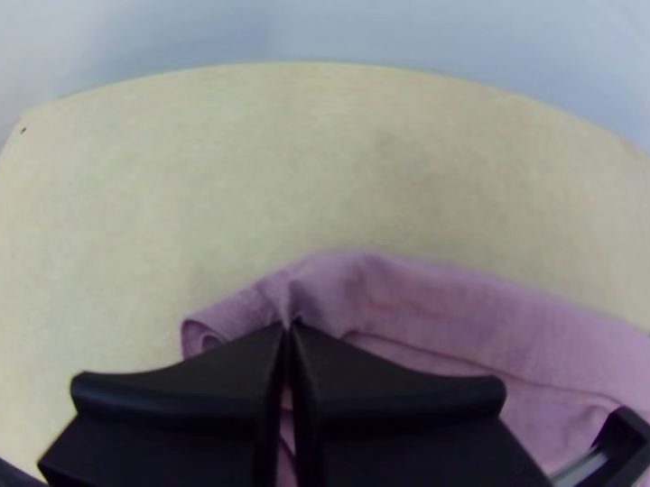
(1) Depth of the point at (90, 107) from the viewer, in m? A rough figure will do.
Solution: 0.16
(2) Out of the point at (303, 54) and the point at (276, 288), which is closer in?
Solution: point at (276, 288)
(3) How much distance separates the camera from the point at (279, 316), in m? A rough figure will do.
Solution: 0.11
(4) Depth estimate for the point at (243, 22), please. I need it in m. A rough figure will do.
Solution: 0.19
